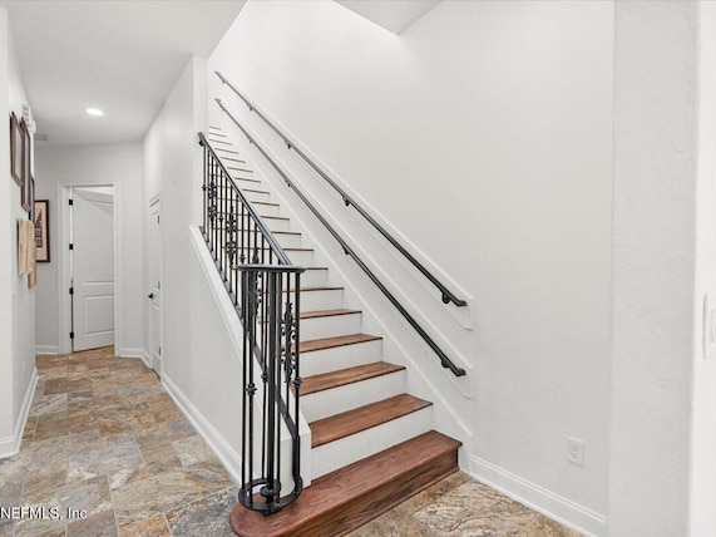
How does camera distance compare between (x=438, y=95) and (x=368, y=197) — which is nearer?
(x=438, y=95)

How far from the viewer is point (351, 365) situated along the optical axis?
9.21 feet

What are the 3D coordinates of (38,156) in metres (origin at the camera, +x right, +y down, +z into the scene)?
(-4.33, -1.52, 5.40)

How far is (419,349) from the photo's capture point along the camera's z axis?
2.72m

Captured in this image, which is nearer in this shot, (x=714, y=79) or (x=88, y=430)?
(x=714, y=79)

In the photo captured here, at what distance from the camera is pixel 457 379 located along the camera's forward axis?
8.10 feet

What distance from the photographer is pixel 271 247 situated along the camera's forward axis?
6.74 ft

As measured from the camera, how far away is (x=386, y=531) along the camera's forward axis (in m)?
1.91

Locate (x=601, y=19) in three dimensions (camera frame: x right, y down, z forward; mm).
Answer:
(1056, -1083, 1790)

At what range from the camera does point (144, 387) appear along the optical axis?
413cm

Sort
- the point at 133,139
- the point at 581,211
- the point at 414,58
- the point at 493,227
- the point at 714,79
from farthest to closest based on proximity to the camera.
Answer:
1. the point at 133,139
2. the point at 414,58
3. the point at 493,227
4. the point at 581,211
5. the point at 714,79

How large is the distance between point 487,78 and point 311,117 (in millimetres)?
1969

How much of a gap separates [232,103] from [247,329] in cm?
464

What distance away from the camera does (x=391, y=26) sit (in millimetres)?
2789

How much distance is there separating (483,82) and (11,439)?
12.0 feet

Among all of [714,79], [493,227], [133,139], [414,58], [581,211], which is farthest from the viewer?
[133,139]

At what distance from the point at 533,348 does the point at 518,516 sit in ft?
2.69

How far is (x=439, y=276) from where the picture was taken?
2554mm

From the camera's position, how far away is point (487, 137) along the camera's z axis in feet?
7.46

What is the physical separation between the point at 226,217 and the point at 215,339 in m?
0.84

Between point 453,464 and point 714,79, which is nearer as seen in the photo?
point 714,79

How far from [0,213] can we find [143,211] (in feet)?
9.29

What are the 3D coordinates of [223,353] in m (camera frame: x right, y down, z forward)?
(-0.86, 0.54, 2.59)
